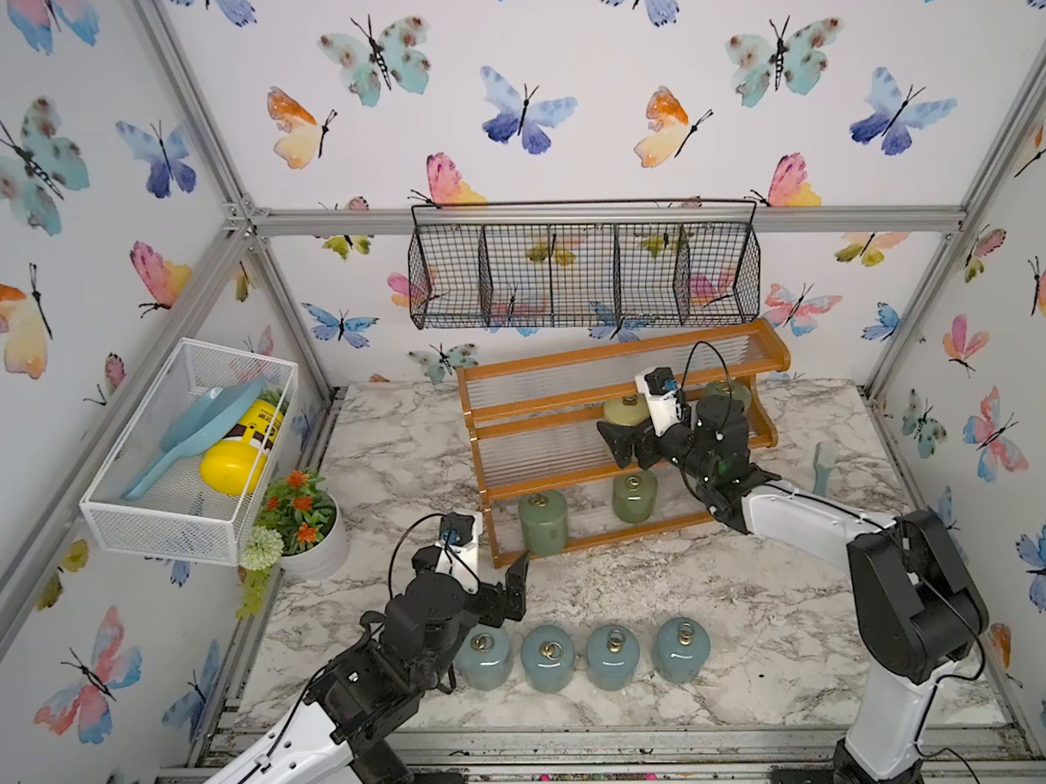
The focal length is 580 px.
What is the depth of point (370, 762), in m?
0.66
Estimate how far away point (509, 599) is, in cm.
68.3
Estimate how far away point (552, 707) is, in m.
0.84
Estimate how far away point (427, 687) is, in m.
0.59
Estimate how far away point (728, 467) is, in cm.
73.9
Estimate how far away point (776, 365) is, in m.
0.87
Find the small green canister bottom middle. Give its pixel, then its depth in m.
(634, 504), 0.978 m
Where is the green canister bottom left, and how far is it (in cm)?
(543, 512), 92.3 cm
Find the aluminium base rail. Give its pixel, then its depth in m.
(598, 782), 0.778 m
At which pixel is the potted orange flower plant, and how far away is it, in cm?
(300, 530), 86.7 cm
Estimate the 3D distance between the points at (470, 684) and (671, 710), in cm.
29.5
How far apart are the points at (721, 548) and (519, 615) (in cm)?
44.4
